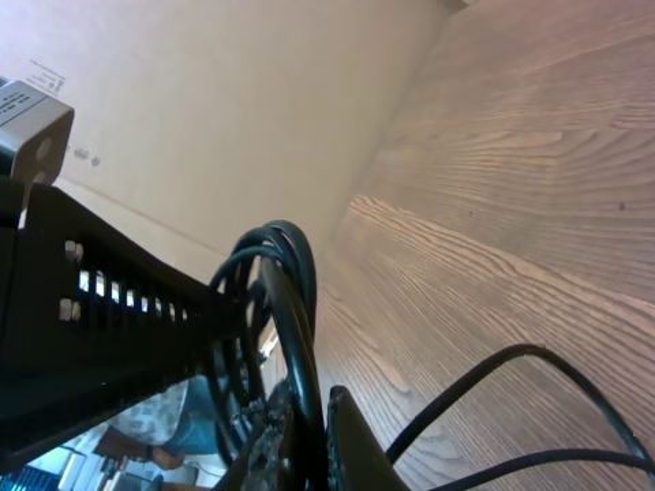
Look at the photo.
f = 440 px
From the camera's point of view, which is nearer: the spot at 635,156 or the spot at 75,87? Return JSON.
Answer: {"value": "spot at 635,156"}
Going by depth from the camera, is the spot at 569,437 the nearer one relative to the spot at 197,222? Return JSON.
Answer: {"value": true}
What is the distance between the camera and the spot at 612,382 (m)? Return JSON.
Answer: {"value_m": 0.270}
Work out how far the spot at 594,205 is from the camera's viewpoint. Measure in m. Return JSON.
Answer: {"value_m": 0.339}
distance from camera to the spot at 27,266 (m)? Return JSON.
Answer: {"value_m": 0.111}
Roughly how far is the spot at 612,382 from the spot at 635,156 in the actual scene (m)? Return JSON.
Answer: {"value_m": 0.169}
